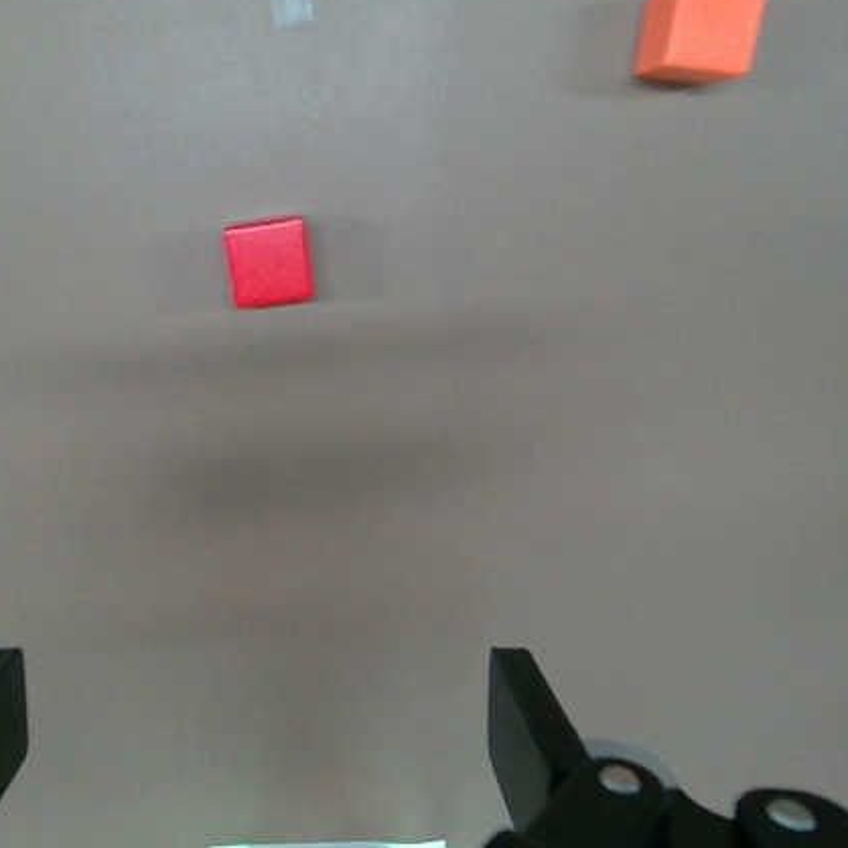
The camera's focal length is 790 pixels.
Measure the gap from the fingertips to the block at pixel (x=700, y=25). 0.448 m
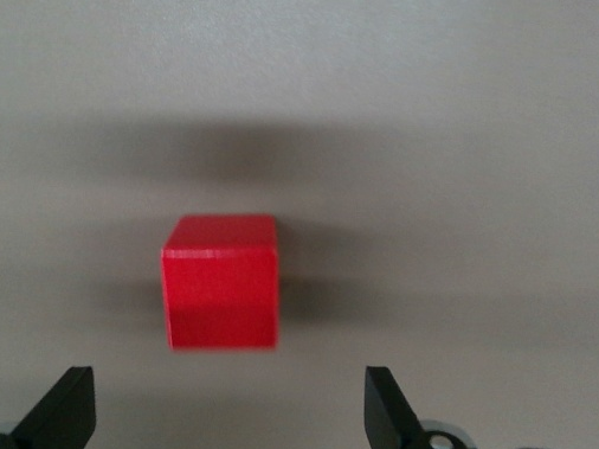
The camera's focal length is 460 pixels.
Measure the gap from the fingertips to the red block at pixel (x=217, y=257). 0.052 m
